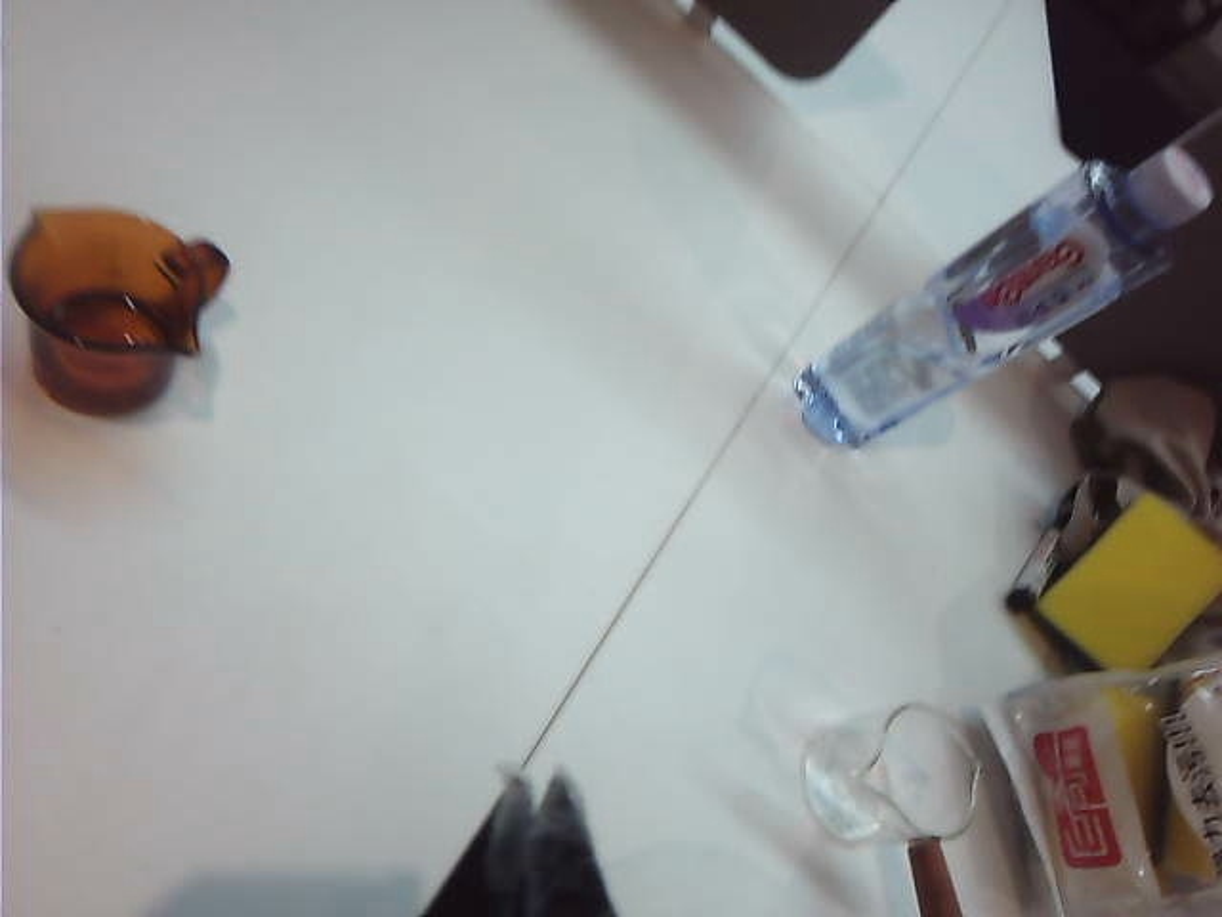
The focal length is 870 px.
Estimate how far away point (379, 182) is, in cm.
45.6
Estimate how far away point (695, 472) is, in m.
0.477
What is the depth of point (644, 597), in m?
0.426
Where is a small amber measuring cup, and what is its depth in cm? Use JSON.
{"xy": [111, 291], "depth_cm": 32.6}
